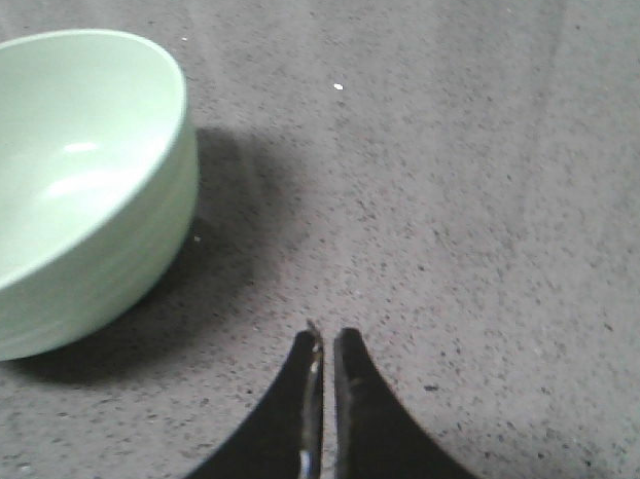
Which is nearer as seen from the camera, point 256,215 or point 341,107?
point 256,215

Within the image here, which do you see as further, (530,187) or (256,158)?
(256,158)

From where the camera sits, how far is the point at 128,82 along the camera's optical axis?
298mm

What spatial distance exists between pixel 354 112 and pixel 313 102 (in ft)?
0.119

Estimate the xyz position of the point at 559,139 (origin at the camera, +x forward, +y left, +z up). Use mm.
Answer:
(319, -151, 63)

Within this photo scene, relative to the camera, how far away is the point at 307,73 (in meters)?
0.410

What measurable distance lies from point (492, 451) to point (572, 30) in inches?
13.30

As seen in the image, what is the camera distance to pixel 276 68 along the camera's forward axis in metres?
0.421

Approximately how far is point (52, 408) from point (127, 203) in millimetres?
123

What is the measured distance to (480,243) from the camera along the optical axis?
276 millimetres

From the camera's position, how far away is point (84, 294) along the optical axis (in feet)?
0.675

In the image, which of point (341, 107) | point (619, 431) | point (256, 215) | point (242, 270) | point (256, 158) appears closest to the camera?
point (619, 431)

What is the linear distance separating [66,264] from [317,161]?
0.186 metres

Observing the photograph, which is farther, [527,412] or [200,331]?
[200,331]

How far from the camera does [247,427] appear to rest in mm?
77

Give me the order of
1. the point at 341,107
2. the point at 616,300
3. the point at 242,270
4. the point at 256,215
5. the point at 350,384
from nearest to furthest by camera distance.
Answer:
1. the point at 350,384
2. the point at 616,300
3. the point at 242,270
4. the point at 256,215
5. the point at 341,107

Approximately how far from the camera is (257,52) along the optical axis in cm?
44.2

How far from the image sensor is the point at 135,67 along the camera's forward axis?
0.287 m

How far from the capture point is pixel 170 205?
0.736 feet

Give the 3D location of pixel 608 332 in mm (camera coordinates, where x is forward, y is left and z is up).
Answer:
(233, -132, -43)

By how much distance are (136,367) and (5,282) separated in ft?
0.308

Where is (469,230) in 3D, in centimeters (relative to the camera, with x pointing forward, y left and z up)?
(28.2, -8.4, 0.5)

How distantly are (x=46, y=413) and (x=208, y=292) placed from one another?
0.095 metres
